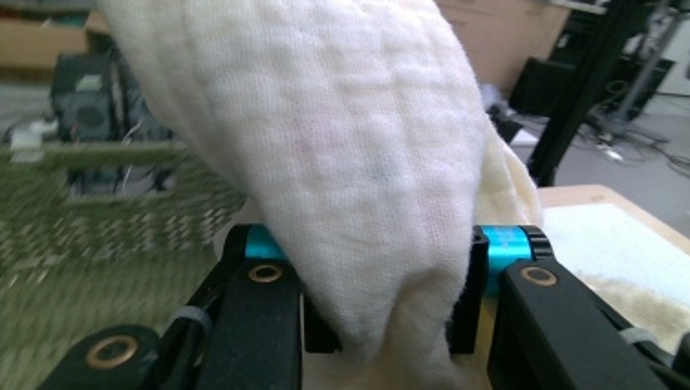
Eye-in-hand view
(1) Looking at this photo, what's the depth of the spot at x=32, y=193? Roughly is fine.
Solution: 12 in
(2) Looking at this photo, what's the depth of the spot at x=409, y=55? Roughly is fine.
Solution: 3 in
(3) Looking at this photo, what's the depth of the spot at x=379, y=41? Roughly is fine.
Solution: 3 in
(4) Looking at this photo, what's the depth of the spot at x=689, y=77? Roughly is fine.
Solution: 118 in
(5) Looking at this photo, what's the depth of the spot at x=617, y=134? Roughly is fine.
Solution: 122 in
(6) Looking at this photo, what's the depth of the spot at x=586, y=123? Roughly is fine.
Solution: 127 in
